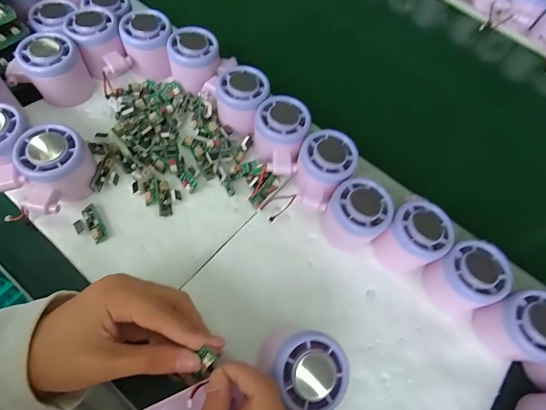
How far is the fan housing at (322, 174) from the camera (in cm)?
33.8
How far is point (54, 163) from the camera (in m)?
0.280
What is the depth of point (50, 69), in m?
0.331
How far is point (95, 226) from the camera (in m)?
0.314
